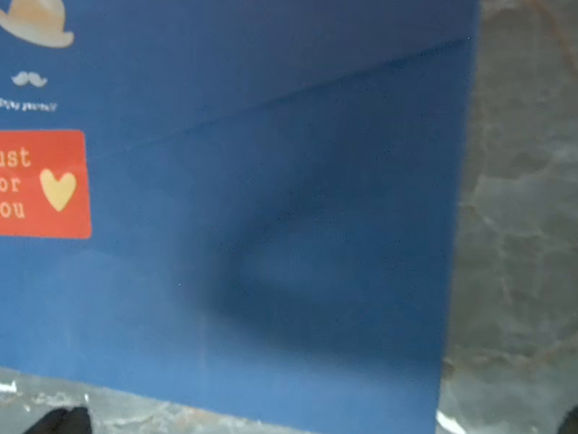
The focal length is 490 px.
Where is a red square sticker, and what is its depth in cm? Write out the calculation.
Position in the image: (27, 167)
Opposite edges: (27, 131), (28, 236)
Size in pixels = sqrt((28 - 27)^2 + (236 - 131)^2) = 105 px
Actual size: about 2.7 cm
Depth = focal length * actual size / size in pixels = 490 * 2.7 / 105 = 12.6 cm
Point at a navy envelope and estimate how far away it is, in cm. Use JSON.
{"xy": [260, 76], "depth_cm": 11.6}
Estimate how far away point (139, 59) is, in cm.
12.2
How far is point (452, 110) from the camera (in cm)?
10.8
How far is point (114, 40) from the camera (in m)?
0.123
